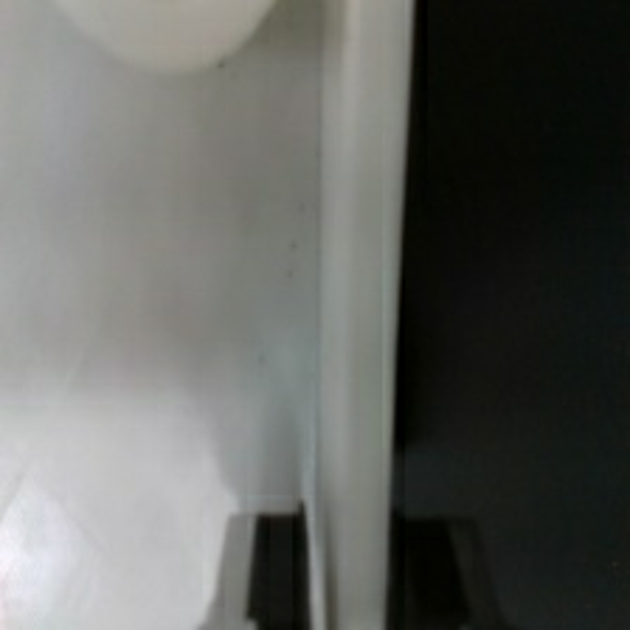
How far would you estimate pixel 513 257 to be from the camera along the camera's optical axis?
0.335ft

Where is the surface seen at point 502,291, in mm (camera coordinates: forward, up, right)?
(103, 2, 42)

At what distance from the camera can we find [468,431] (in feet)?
0.358

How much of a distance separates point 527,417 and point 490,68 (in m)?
0.049

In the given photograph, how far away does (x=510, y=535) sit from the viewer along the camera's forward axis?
0.115 metres

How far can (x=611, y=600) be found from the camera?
0.123 meters

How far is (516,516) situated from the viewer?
0.375 ft

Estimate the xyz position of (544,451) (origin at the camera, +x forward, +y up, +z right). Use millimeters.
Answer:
(112, -20, 56)

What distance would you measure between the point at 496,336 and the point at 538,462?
0.93 inches

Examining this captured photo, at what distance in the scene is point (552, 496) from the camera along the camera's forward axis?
0.375 feet

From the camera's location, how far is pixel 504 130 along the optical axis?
0.317ft

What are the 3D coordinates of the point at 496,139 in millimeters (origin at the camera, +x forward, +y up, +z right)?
(97, 21, 38)

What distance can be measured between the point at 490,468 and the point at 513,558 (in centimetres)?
1.7

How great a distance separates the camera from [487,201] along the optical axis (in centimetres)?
9.9

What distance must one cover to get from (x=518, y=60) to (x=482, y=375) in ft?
0.133

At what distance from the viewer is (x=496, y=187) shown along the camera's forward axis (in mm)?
99

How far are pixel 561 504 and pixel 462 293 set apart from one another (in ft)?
0.144
